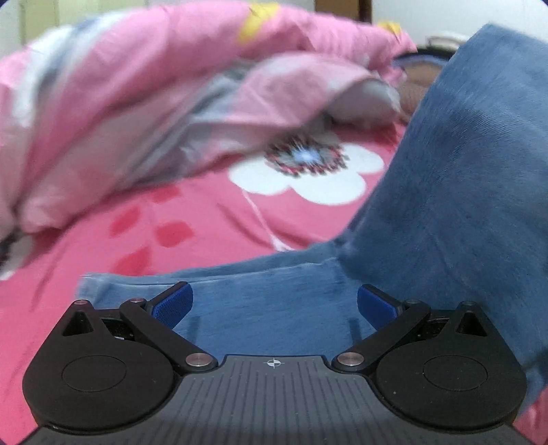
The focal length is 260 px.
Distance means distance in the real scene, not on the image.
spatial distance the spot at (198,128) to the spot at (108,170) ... 14 cm
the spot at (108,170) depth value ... 29 cm
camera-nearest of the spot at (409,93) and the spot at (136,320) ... the spot at (136,320)
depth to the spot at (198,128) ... 34 cm
